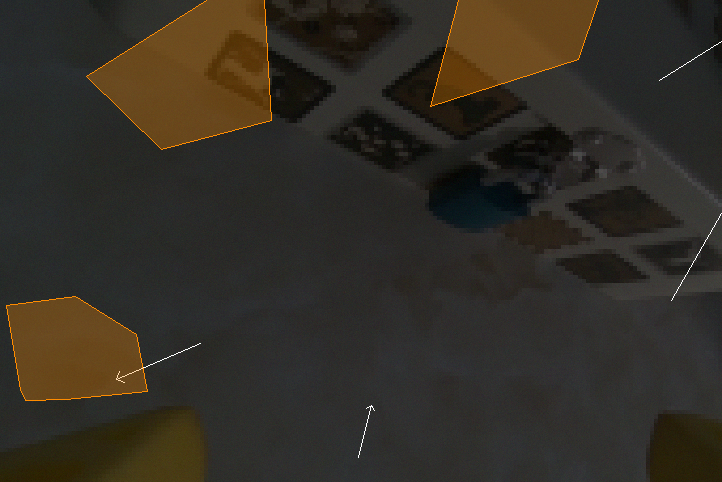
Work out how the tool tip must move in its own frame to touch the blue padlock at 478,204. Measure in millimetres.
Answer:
17 mm to the right, 9 mm up, 91 mm forward
